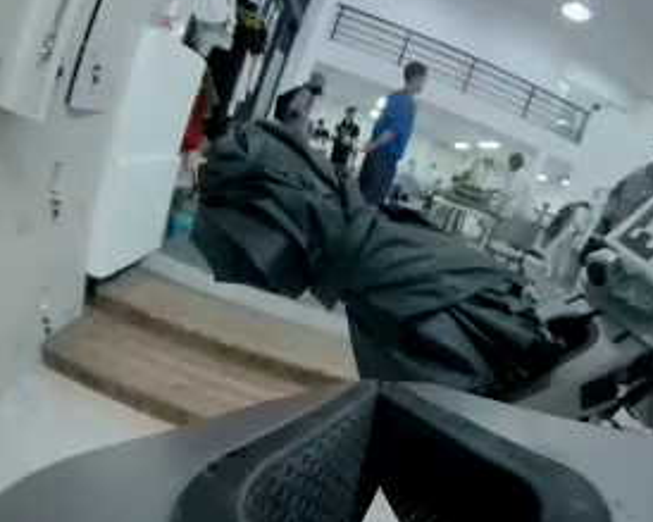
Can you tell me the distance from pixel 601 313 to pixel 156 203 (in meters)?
1.789

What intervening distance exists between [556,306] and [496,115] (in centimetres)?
572.7

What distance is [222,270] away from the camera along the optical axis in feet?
0.717

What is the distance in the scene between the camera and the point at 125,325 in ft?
4.931

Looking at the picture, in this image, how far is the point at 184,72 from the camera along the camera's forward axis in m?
1.414

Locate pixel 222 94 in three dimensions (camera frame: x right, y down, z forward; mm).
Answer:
(-675, -1035, 2098)

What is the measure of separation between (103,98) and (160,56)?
0.297m

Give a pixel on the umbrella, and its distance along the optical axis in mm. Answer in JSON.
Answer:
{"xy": [363, 265], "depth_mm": 204}

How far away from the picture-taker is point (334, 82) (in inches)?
206.91

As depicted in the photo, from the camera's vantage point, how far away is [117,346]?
1386 mm

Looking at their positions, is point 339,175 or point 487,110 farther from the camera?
point 487,110

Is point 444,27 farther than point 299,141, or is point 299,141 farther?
point 444,27

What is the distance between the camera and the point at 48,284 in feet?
3.784

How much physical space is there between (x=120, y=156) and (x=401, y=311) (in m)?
1.395

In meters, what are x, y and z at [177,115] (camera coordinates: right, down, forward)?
(-0.699, -0.650, 1.526)

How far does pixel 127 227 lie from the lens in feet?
4.904

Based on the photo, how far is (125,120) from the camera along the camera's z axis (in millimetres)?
1190

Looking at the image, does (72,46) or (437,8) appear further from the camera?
(437,8)
